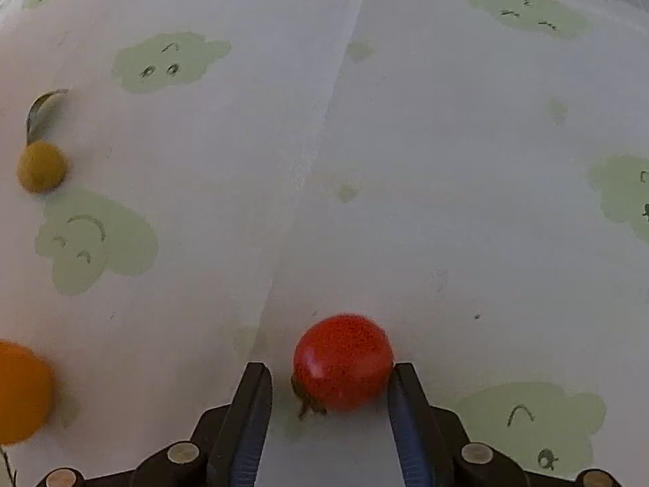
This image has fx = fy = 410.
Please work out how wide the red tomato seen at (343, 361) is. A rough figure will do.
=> Around 3 centimetres.
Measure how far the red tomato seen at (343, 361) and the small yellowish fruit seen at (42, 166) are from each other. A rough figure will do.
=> Around 15 centimetres.
